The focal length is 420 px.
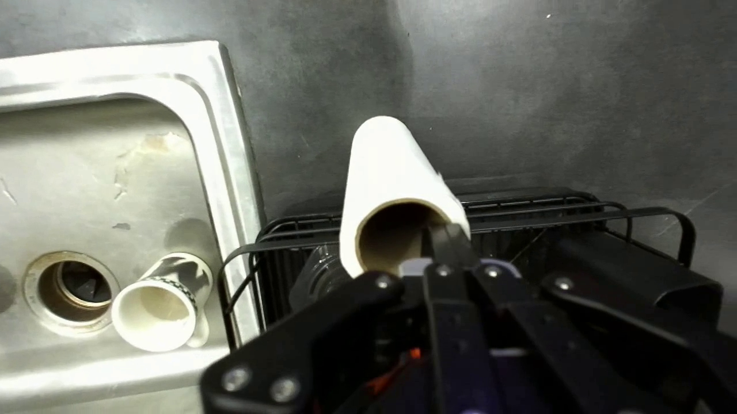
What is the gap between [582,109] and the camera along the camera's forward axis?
0.37 m

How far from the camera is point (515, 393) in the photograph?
3.29 inches

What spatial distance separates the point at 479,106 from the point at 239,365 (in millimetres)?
322

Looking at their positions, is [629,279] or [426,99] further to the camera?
[426,99]

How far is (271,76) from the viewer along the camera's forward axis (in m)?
0.34

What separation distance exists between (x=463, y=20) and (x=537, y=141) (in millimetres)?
122

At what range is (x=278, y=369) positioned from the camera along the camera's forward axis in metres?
0.09

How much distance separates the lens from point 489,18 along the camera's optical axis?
33.8 centimetres

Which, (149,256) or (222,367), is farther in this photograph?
(149,256)

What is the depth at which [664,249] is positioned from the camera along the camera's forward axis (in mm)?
420

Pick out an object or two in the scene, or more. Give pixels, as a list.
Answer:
- cardboard core (397, 251)

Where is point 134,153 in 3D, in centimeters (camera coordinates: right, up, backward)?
(-27.0, 6.2, -48.6)

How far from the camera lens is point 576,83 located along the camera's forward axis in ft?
1.18

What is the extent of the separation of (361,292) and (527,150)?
0.31m

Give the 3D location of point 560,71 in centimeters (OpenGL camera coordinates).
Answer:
(16.1, 11.4, -35.5)

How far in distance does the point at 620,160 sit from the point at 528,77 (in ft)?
0.40

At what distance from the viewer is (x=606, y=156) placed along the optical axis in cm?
38.3

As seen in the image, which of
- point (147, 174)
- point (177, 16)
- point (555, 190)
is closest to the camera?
point (177, 16)
